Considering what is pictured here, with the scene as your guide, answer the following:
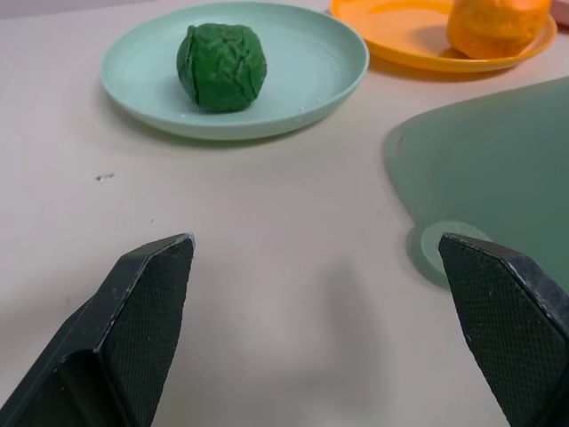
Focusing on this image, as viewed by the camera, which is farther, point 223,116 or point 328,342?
point 223,116

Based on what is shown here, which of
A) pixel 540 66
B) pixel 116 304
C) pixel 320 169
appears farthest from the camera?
pixel 540 66

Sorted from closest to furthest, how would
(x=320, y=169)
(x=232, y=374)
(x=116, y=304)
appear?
(x=116, y=304), (x=232, y=374), (x=320, y=169)

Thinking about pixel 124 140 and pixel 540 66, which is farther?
pixel 540 66

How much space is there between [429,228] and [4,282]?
20.3 cm

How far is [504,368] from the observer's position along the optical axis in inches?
2.84

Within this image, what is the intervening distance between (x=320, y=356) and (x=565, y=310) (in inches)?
3.52

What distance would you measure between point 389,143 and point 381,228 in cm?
7.0

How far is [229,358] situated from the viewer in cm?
13.1

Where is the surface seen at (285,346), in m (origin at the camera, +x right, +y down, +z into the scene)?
(0.001, 0.052, 0.137)

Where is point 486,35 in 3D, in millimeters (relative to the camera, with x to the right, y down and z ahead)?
(155, -138, 265)

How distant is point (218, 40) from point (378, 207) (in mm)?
142

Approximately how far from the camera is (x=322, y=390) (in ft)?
0.414

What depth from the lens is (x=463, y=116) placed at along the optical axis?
0.240m

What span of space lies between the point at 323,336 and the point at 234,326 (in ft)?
0.117

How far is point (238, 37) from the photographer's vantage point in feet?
0.724

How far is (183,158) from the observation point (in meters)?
0.214

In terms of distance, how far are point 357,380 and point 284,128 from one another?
150 mm

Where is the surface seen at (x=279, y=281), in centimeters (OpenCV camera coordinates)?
(-0.2, 3.0, 15.6)

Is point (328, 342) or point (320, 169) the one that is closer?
point (328, 342)

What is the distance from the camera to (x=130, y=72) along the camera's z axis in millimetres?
267

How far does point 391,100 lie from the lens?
259mm

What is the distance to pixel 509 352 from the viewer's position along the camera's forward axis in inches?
2.77
